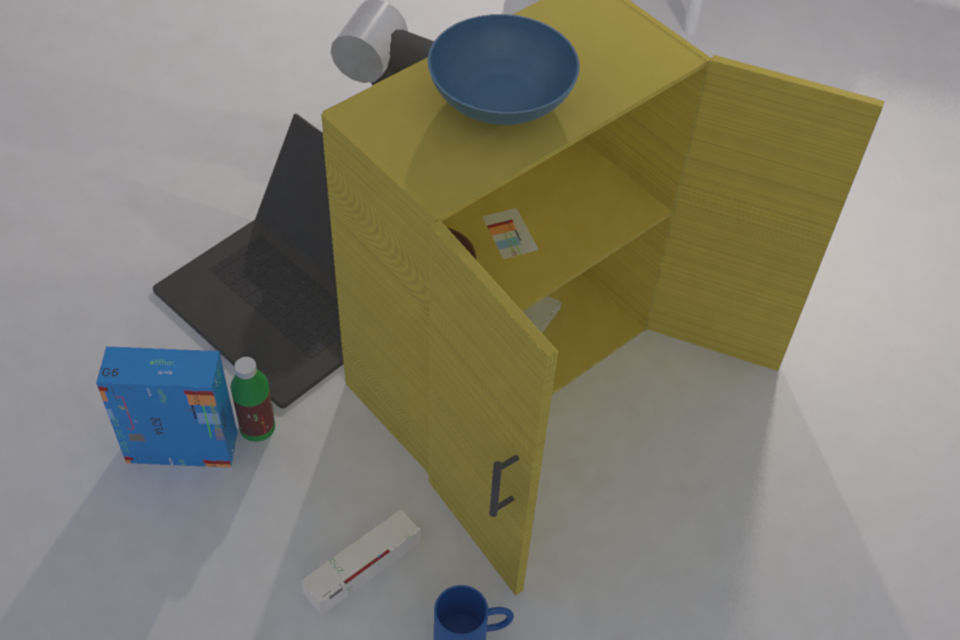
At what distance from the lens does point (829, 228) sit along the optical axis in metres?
1.696

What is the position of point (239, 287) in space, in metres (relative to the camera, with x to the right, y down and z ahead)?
(-0.404, -0.055, 2.019)

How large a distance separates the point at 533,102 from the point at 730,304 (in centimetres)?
57.0

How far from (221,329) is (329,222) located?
0.253 meters

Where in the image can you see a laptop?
(272,278)

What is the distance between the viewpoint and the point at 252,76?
2.366 meters

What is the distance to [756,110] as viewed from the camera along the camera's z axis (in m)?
1.591

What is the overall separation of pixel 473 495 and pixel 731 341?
1.800ft

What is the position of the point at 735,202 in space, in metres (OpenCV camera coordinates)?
(0.366, -0.168, 1.725)

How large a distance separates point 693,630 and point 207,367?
77.1 centimetres

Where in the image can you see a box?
(168, 406)

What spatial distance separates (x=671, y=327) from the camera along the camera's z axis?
198.1 cm

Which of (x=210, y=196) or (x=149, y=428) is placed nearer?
(x=149, y=428)

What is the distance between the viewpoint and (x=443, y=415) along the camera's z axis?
1.618 metres

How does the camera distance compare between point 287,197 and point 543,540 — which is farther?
point 287,197

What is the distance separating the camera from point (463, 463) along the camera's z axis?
64.45 inches

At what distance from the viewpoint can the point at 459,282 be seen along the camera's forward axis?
1.366 m

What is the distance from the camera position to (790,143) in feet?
5.285

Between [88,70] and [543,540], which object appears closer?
[543,540]
